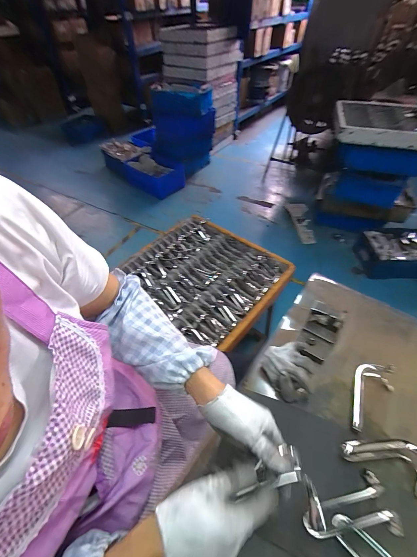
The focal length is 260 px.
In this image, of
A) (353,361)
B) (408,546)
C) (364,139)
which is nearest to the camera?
(408,546)

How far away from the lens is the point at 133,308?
42.1 centimetres

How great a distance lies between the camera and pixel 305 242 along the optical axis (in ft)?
6.86

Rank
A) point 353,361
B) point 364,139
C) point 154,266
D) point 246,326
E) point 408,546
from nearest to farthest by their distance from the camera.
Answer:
1. point 408,546
2. point 353,361
3. point 246,326
4. point 154,266
5. point 364,139

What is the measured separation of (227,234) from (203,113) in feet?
6.05

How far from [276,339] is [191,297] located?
46.8 cm

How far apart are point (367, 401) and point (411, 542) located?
0.18m

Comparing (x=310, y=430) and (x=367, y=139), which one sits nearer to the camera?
(x=310, y=430)

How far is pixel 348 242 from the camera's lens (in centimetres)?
203.3

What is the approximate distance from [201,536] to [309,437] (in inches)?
9.69

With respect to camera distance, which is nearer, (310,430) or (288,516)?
(288,516)

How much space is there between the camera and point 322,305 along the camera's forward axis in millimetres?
532

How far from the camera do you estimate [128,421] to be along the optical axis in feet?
1.37

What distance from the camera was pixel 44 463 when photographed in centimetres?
20.4

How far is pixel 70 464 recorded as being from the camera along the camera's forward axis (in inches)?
9.83

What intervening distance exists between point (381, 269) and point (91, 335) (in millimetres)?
1971

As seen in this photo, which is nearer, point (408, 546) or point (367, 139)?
point (408, 546)

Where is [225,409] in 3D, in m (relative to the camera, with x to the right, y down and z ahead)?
(0.020, 0.163, 0.321)

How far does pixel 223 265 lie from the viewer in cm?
109.3

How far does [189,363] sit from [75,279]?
0.591 feet

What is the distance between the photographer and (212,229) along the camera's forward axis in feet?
3.96

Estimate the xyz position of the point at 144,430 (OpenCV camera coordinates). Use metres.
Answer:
(-0.106, 0.251, 0.430)

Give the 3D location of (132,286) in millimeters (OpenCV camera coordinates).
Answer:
(-128, 14, 434)
